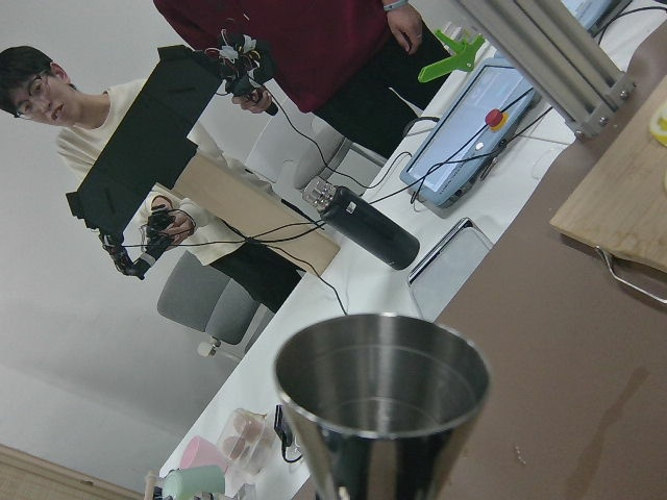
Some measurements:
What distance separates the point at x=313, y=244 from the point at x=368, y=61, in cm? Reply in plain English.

The real-world distance between the point at x=313, y=244 and the point at x=368, y=61 is approximately 60.2 centimetres.

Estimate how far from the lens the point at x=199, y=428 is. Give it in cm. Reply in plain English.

Along the camera's viewing axis, the point at x=199, y=428 is 128.4 centimetres out.

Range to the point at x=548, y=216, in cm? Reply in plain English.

The camera is separated from the point at x=548, y=216 by 50.2 centimetres.

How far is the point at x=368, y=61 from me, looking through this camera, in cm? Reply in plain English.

The point at x=368, y=61 has a depth from the camera of 139.0 centimetres.

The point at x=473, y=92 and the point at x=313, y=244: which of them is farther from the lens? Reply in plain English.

Comparing how far the point at x=473, y=92 and the point at x=313, y=244 are from the camera, the farther is the point at x=313, y=244.

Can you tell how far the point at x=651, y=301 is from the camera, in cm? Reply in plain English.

The photo places the point at x=651, y=301 at a depth of 36.7 centimetres.

